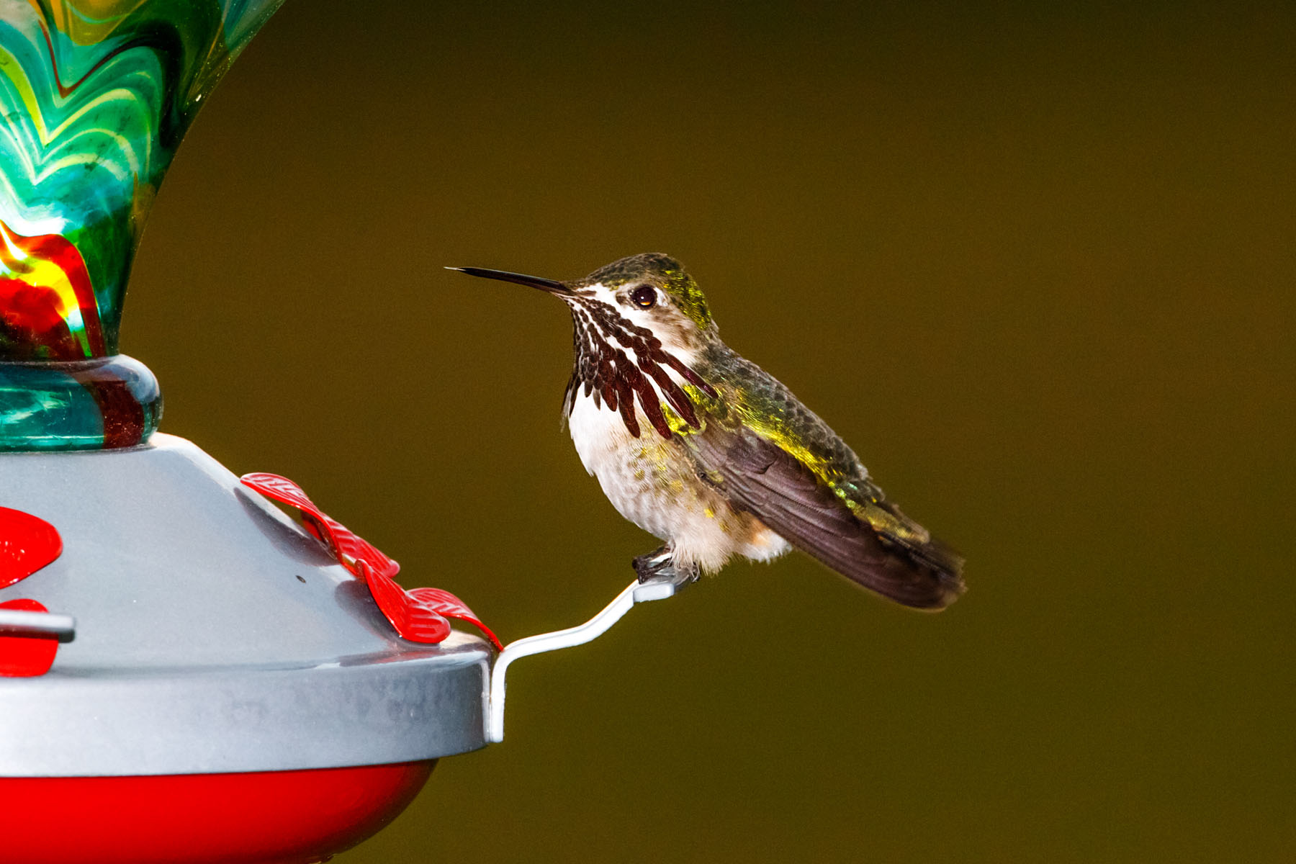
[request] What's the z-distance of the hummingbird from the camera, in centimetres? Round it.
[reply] 32
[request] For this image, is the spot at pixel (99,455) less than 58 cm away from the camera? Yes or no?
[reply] Yes
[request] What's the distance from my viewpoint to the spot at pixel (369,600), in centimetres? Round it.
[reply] 28
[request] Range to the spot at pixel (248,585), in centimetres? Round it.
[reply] 27
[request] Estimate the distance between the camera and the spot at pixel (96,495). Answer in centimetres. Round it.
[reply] 27
